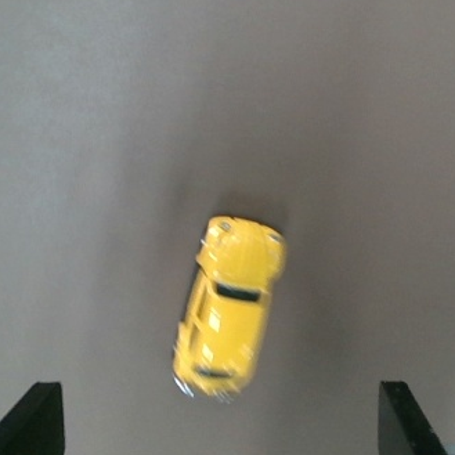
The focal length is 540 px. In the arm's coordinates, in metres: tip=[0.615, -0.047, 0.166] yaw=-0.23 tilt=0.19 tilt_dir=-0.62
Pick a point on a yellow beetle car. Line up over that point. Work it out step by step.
Yellow beetle car: pixel (241, 259)
Going straight down, the gripper lands at: (192, 252)
Error right in the picture ≈ 0.025 m
Error up in the picture ≈ 0.003 m
Picture right, in the arm's axes = (cos(yaw), sin(yaw)) = (cos(-0.23), sin(-0.23)) = (0.974, -0.228)
Picture up, in the arm's axes = (-sin(yaw), cos(yaw)) = (0.228, 0.974)
Move = error right * picture right + error up * picture up = 0.025 * (0.974, -0.228) + 0.003 * (0.228, 0.974) = (0.025, -0.003) m
New position = tip + move = (0.615, -0.047) + (0.025, -0.003) = (0.640, -0.050) m
Distance to move = sqrt(0.025^2 + (-0.003)^2) = 0.025 m
Lined up before the move (within 0.02 m)? 0.025 >= 0.02, so no
